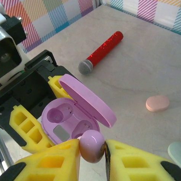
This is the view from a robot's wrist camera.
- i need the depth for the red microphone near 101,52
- Roughly 528 mm.
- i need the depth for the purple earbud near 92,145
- Roughly 83 mm.
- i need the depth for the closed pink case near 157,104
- Roughly 396 mm.
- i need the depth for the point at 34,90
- Roughly 174 mm.
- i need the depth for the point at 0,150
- Roughly 427 mm.
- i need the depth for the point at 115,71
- Roughly 514 mm.
